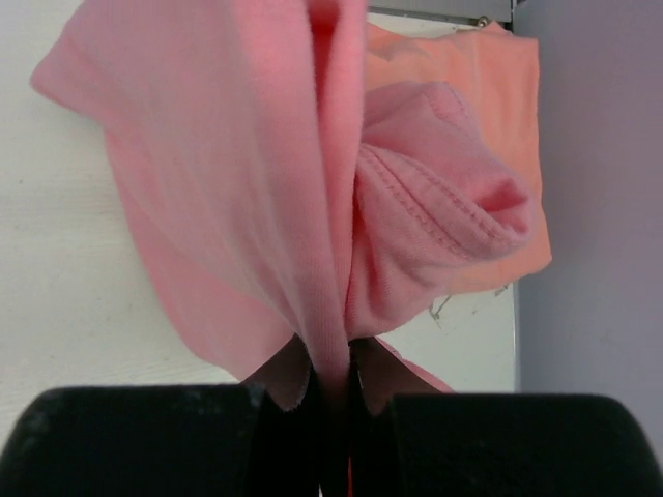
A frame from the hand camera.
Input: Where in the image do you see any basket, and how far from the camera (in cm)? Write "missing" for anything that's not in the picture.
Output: missing
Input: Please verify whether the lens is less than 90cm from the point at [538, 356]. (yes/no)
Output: yes
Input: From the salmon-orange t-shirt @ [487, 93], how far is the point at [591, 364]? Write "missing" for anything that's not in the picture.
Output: around 27.3cm
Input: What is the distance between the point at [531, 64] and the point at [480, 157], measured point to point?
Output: around 31.2cm
